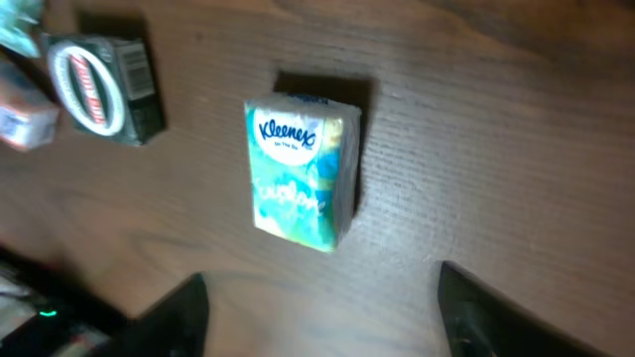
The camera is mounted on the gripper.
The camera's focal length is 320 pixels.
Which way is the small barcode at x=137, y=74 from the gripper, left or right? Left.
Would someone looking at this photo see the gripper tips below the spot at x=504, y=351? No.
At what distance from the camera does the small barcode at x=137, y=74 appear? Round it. Approximately 19 centimeters.
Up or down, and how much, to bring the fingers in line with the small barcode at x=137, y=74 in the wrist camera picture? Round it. Up by 5 centimeters.
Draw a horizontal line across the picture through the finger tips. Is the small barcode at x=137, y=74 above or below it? Above.
